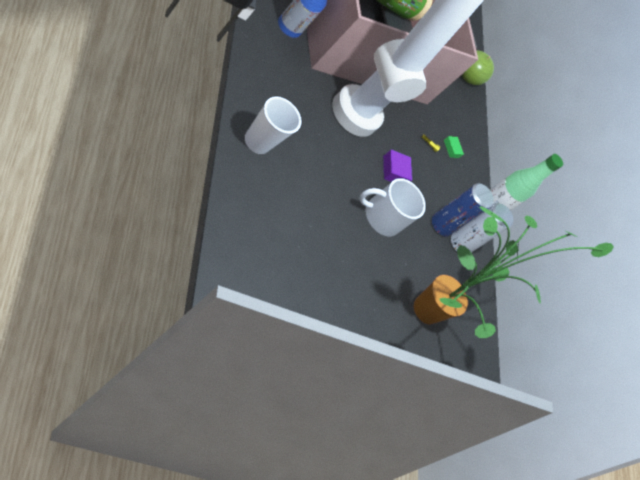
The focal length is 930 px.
Tell me the distance from the viewpoint to the mug at <386, 210>.
Options: 1.7 m | 0.9 m
1.7 m
Tell me the distance from the viewpoint to the block at <397, 166>.
Options: 4.5 m | 2.9 m | 1.9 m
1.9 m
Tell me the distance from the viewpoint to the bottle at <524, 182>.
Options: 1.8 m | 3.7 m
1.8 m
Tell me the distance from the viewpoint to the cup at <266, 131>.
Options: 1.2 m | 0.8 m | 1.6 m
1.6 m
